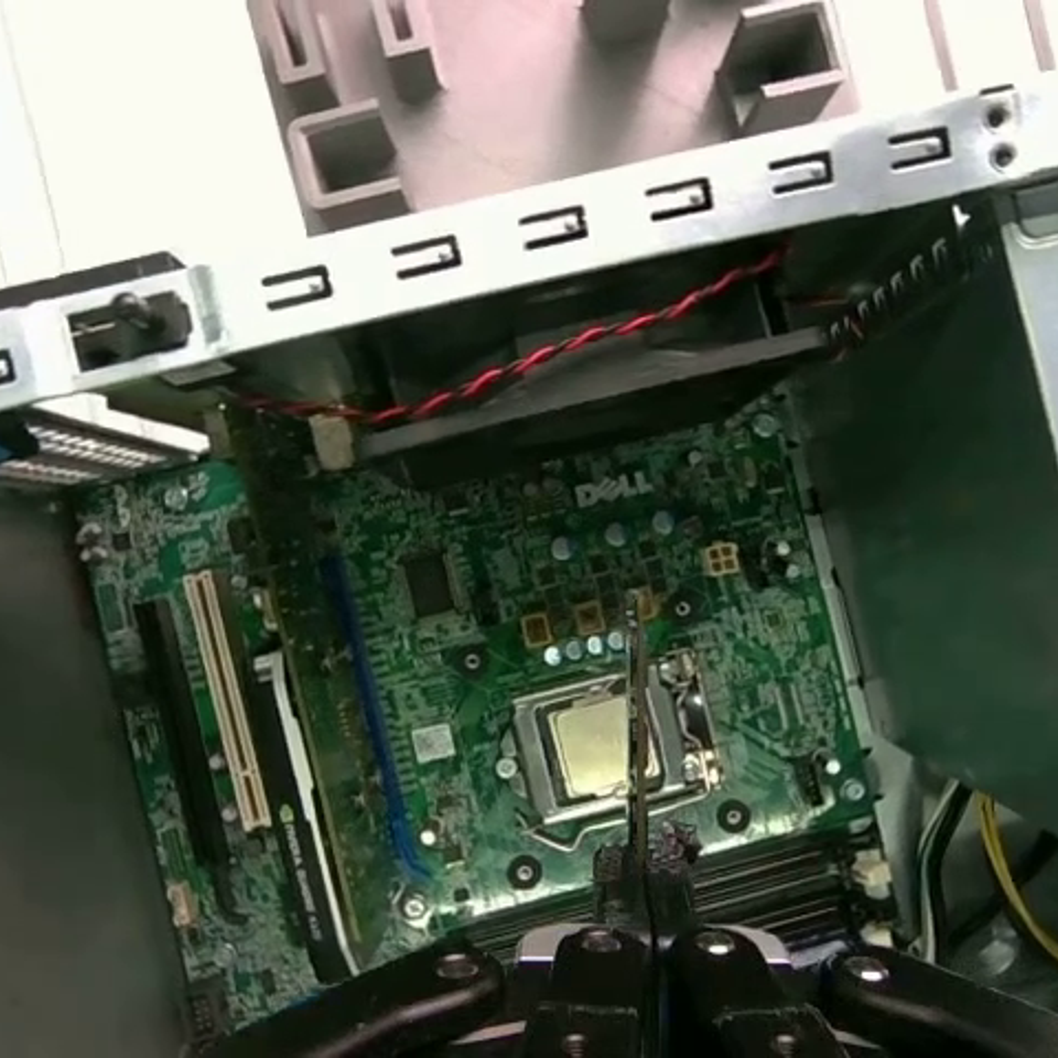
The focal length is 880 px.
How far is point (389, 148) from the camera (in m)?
0.293
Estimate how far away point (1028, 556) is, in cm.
18.5
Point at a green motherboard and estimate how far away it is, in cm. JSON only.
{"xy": [444, 629], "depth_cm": 29.9}
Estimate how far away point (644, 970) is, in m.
0.105
